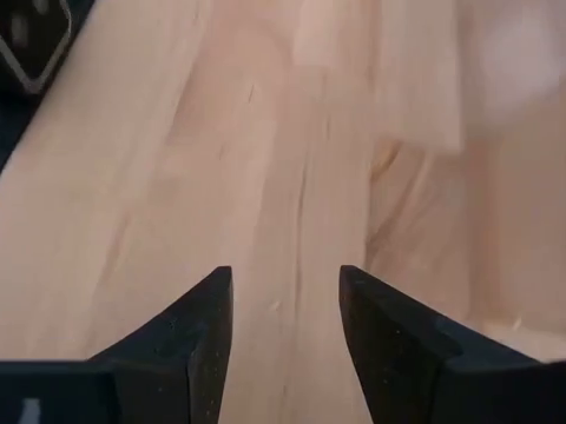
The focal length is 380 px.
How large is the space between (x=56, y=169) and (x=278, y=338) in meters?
0.110

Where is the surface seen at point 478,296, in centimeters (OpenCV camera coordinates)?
(8.0, 3.5, 16.2)

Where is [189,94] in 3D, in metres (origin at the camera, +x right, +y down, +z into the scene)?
(-0.044, -0.054, 0.175)

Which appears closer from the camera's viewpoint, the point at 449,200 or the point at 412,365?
the point at 412,365

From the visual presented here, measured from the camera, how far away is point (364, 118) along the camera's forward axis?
0.190 m

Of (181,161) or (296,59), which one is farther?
(296,59)

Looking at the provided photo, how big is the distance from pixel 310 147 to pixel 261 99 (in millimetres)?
34

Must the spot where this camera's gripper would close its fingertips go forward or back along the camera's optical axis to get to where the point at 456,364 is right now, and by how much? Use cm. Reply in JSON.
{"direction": "back", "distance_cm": 5.0}

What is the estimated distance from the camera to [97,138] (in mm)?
156

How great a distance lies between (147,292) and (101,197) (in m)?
0.043

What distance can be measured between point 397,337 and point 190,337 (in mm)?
40

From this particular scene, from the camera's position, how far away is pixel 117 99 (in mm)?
166

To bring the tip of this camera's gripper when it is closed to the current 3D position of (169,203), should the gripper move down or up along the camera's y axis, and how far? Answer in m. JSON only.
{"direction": "up", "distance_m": 0.023}

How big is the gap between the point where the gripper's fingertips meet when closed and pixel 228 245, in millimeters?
46

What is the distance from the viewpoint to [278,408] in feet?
0.421

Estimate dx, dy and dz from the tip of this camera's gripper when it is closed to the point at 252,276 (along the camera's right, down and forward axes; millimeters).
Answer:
(-14, 5, 36)

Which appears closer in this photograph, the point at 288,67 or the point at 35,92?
the point at 35,92

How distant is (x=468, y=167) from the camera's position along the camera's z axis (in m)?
0.190

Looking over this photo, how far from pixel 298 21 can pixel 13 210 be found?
0.167 meters

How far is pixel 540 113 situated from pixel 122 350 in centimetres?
24.0

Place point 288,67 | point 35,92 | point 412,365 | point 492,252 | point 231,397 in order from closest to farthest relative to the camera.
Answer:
point 412,365 < point 231,397 < point 35,92 < point 492,252 < point 288,67

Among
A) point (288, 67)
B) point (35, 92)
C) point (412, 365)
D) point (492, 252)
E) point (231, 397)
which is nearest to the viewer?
point (412, 365)

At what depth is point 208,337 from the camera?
69 millimetres

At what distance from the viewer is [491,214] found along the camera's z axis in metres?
0.181

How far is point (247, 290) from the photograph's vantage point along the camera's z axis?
0.469 ft

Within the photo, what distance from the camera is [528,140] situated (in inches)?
8.12

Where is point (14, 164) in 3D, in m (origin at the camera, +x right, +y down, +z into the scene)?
(-0.107, -0.019, 0.144)
